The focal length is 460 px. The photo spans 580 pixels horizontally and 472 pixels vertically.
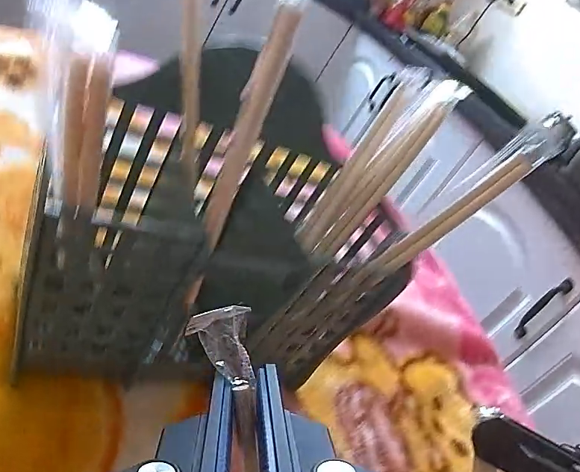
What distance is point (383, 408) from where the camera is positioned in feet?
1.019

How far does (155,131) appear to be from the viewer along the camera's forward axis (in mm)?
203

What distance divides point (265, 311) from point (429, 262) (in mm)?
382

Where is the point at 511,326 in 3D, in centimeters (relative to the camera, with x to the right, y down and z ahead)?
(36.6, 13.9, 68.2)

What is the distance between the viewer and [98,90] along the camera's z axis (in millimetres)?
87

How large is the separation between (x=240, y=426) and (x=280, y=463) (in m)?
0.024

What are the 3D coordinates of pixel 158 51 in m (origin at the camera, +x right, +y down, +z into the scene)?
(-0.420, -0.625, 1.407)

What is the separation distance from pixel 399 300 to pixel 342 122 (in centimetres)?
104.4

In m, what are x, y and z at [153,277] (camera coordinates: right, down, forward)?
(-0.052, 0.016, 0.171)

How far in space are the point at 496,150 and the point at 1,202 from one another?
81.3cm

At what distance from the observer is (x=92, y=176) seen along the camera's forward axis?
12.0cm

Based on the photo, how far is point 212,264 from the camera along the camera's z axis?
0.176 meters

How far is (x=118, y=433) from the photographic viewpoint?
19.4 centimetres

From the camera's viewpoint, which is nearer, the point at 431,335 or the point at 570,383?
the point at 431,335

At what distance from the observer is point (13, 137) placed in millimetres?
309

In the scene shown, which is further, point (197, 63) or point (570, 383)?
point (570, 383)

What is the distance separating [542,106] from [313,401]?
1497 millimetres

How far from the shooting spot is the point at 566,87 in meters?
1.294

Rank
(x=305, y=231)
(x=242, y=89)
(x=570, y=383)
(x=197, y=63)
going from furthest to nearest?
1. (x=570, y=383)
2. (x=305, y=231)
3. (x=242, y=89)
4. (x=197, y=63)

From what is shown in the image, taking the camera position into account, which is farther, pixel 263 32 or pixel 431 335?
pixel 263 32

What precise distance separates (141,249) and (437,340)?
1.092ft

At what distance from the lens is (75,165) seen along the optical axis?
0.113 m

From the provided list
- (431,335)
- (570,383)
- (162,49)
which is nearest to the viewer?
(431,335)
